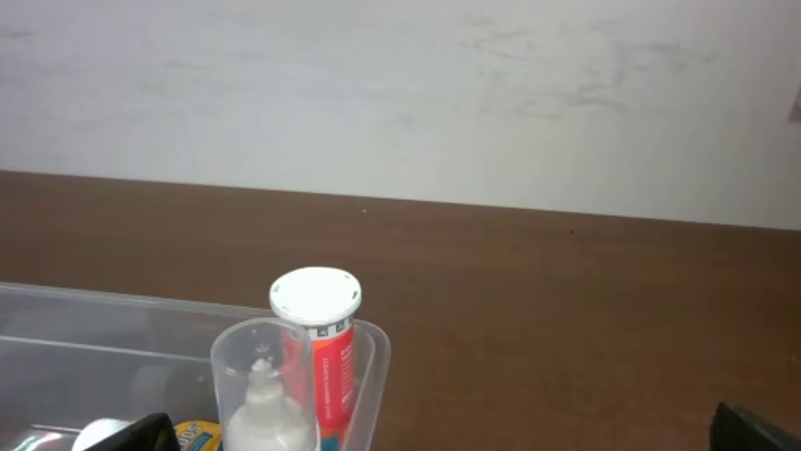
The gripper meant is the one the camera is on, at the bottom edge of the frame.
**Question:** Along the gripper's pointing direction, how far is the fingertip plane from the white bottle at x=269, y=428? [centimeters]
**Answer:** Close to 4.8 centimeters.

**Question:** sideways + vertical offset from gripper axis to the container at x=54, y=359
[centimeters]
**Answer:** In the end effector's frame, pointing the fingers straight at the container at x=54, y=359 calls for a shift of 20.2 centimeters to the left and 9.5 centimeters down.

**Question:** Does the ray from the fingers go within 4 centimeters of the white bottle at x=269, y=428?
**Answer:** no

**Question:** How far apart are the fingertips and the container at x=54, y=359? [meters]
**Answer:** The container at x=54, y=359 is 0.271 meters away.

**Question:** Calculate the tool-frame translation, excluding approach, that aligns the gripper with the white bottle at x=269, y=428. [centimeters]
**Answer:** Go 4.8 centimeters to the left and 4.3 centimeters down.

